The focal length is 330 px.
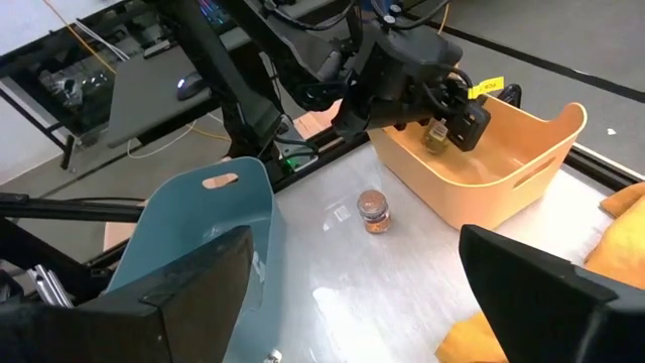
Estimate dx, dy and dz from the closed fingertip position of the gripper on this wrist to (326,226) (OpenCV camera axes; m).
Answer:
(-0.015, 0.051, 0.404)

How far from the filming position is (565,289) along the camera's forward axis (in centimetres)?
6.4

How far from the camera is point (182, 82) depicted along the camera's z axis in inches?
35.39

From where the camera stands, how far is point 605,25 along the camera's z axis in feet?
6.753

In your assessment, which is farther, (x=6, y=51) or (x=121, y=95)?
(x=6, y=51)

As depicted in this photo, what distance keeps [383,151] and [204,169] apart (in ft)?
0.910

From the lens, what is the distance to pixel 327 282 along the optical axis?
445 mm

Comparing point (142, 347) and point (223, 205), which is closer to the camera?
point (142, 347)

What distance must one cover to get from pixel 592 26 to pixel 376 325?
8.661ft

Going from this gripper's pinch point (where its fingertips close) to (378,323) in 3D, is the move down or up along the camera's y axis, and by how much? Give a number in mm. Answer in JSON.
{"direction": "down", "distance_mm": 150}

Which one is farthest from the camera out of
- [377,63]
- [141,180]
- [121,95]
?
[141,180]

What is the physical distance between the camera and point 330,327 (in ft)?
1.315

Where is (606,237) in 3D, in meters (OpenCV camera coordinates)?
(0.295, 0.059, 0.344)

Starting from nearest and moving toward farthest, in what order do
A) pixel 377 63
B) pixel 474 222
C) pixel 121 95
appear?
pixel 377 63
pixel 474 222
pixel 121 95

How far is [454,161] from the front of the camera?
51.8 centimetres

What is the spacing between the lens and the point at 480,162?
0.501 meters

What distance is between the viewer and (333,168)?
1.961 ft

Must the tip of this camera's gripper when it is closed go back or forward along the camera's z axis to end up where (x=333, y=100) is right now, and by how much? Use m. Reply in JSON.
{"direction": "forward", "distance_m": 0.267}

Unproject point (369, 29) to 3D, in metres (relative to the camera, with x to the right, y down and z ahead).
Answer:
(0.042, -0.156, 0.334)

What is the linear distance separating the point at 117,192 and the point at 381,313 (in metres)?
2.482

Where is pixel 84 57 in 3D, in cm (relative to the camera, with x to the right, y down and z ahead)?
(-206.6, -104.7, 273.0)

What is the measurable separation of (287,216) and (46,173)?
132.13 inches

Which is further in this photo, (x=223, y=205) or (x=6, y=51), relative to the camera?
(x=6, y=51)

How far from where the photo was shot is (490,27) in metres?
2.434

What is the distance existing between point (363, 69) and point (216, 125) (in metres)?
2.386

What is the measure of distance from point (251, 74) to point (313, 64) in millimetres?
541

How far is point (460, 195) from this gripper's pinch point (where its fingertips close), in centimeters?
28.3
